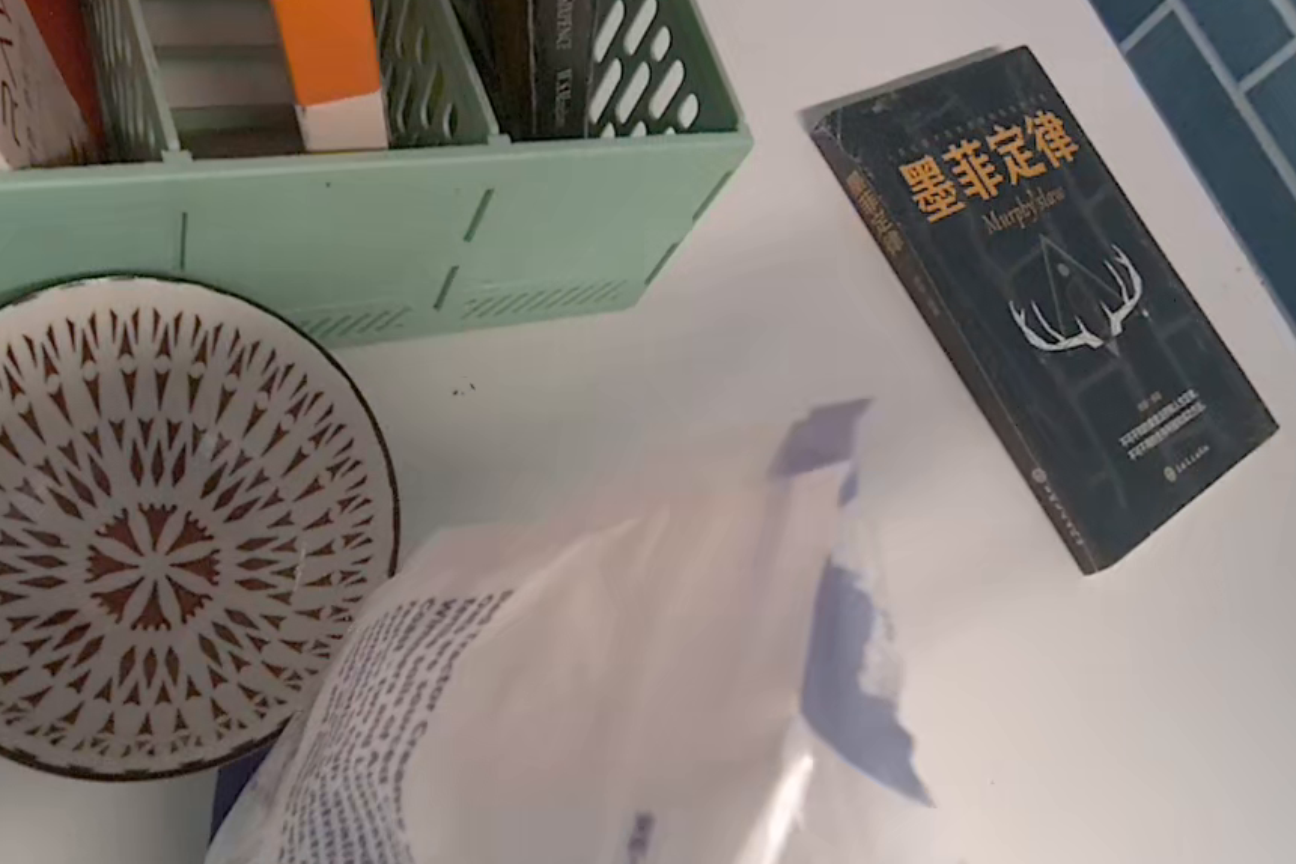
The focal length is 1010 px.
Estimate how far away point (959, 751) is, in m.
0.351
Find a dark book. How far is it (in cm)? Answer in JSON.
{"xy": [1123, 407], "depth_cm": 42.3}
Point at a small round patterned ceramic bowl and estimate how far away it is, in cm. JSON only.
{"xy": [130, 482], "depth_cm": 26.9}
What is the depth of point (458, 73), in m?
0.262
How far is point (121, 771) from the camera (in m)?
0.226
